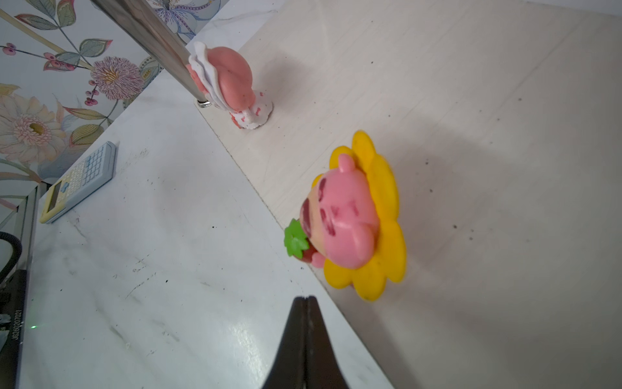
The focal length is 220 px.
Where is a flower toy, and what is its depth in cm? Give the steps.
Location: (346, 237)
Edge pixels: (312, 185), (405, 247)
Span in the image = sqrt((405 - 312)^2 + (247 - 185)^2) = 112 px
Physical span: about 3.9 cm
Depth = focal length * physical span / span in the image = 220 * 3.9 / 112 = 7.7 cm
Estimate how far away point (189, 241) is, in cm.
25.3
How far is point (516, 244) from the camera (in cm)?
9.1
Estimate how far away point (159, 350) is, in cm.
21.5
